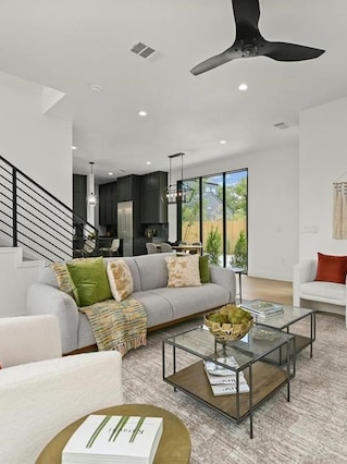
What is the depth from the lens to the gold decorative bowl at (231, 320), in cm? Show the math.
Opposite edges: (204, 321), (253, 321)
Actual span across the view ≈ 32.3 cm
Apparent span = 253 - 204 = 49 px
Focal length ≈ 290 px
Depth = focal length · actual span / apparent span = 290 · 32.3 / 49 = 191.2 cm
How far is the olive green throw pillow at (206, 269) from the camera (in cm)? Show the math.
Opposite edges: (203, 255), (206, 283)
Actual span across the view ≈ 37.6 cm
Apparent span = √((206 - 203)² + (283 - 255)²) = 28 px
Depth = focal length · actual span / apparent span = 290 · 37.6 / 28 = 389.4 cm
